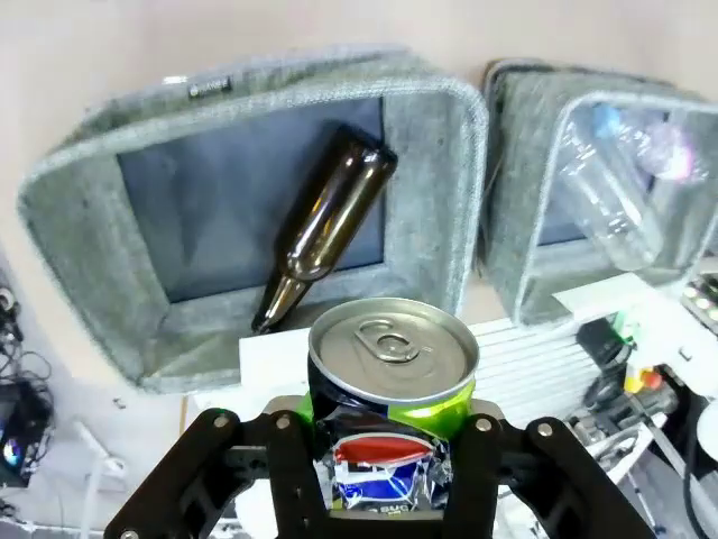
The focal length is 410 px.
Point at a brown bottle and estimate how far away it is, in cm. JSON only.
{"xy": [352, 173], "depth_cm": 29.1}
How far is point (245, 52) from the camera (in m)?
0.264
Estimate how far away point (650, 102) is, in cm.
22.9
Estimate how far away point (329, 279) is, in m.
0.378
